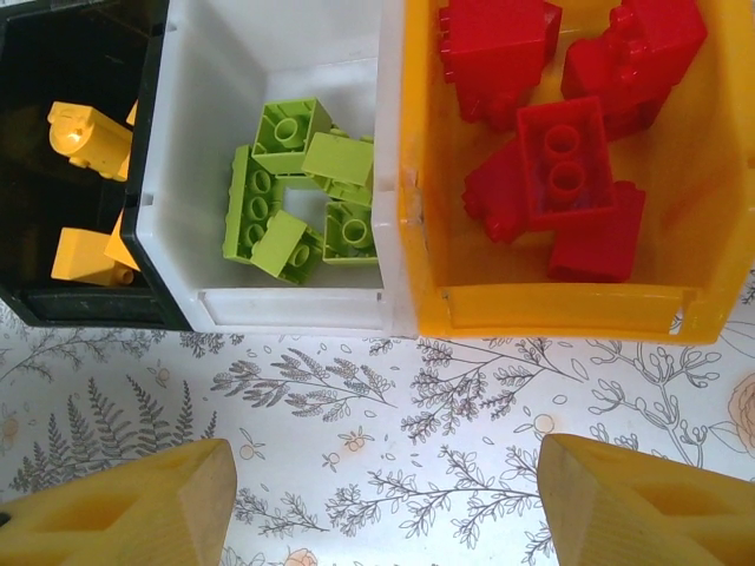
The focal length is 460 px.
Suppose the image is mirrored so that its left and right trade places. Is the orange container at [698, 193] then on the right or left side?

left

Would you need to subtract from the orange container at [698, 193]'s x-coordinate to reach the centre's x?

yes

